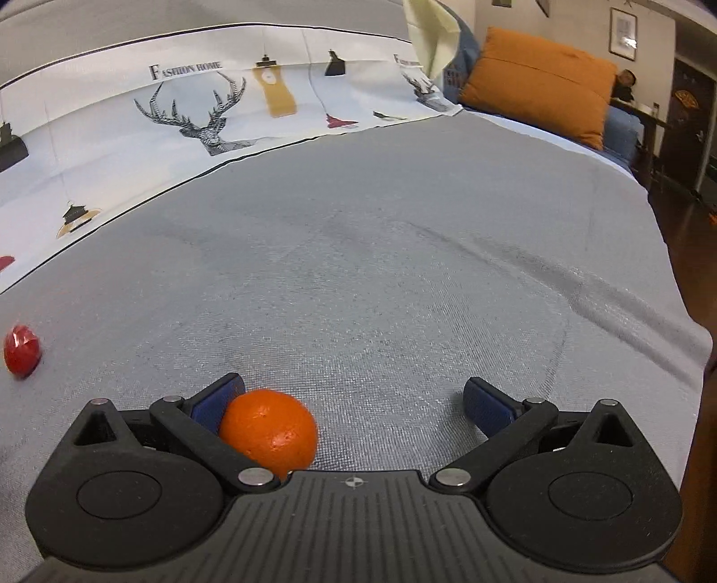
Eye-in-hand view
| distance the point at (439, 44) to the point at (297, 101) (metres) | 0.608 |
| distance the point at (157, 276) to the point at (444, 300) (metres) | 0.196 |
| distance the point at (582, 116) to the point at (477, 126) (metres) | 0.470 |
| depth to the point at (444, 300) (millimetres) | 194 |
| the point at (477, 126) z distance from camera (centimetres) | 66.0 |
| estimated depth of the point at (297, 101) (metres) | 0.535 |
